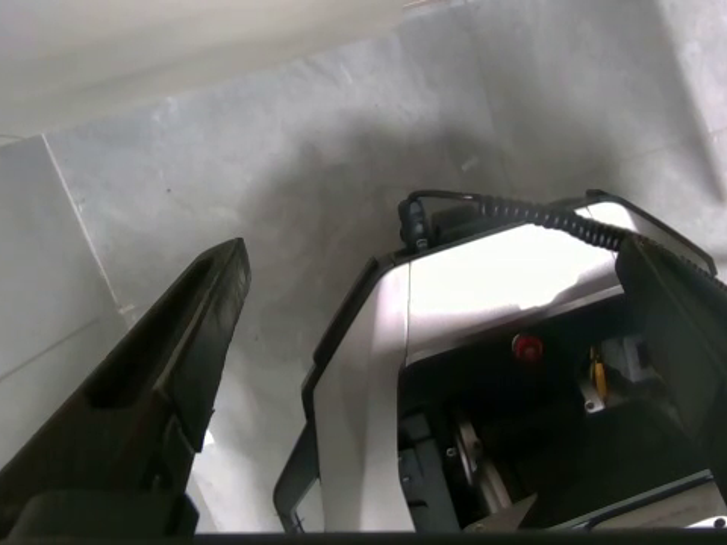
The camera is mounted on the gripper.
estimated depth of pixel [664, 185] ... 702mm.
closer to viewer pixel [452, 56] vs pixel [335, 494] ... Pixel [335, 494].
pixel [462, 220] camera range ... 470mm.
viewer distance to pixel [492, 289] ... 460mm.
range to pixel [609, 309] ... 477mm.
